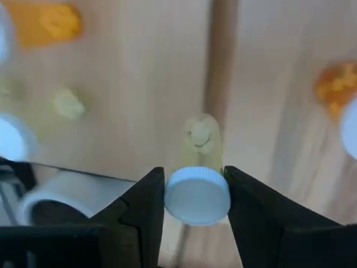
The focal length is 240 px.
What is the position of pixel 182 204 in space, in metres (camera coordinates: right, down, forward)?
(0.001, 0.027, 0.092)

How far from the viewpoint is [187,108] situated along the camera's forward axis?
0.534 ft

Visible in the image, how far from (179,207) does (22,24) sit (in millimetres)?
110

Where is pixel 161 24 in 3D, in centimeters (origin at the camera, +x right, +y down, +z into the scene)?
(-1.0, -6.5, 14.2)

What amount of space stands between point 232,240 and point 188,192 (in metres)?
0.22

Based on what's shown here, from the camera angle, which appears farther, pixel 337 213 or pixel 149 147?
pixel 337 213

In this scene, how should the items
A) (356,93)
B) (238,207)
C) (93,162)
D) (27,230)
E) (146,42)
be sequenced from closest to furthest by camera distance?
(27,230) < (238,207) < (356,93) < (146,42) < (93,162)

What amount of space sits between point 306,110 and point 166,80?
11.5 centimetres

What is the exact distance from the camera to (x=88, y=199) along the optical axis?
0.20m

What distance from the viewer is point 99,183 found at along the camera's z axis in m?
0.21

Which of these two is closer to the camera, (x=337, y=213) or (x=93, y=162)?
(x=93, y=162)

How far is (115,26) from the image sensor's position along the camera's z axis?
149mm

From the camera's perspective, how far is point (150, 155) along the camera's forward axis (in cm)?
18.7

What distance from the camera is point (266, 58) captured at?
181 millimetres

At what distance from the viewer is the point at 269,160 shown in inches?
8.64

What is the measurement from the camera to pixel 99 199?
0.21m

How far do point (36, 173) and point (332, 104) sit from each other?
1.037ft
